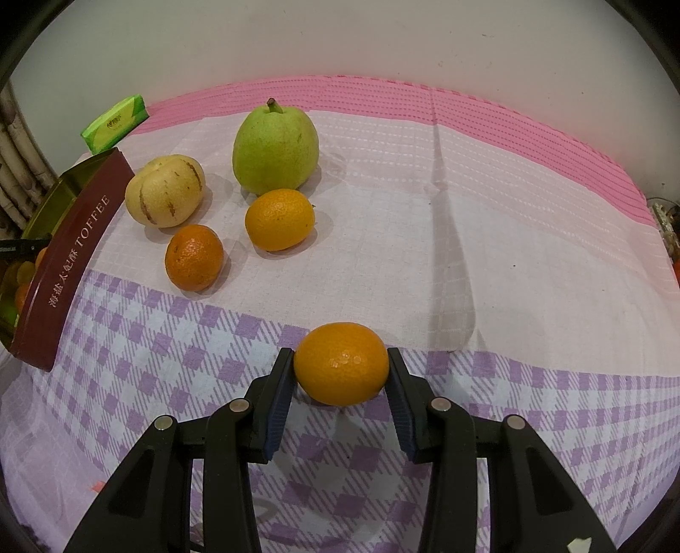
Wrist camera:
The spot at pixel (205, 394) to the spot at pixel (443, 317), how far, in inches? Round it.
5 inches

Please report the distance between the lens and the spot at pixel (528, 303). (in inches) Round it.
5 inches

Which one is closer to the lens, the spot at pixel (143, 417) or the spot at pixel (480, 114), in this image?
the spot at pixel (143, 417)

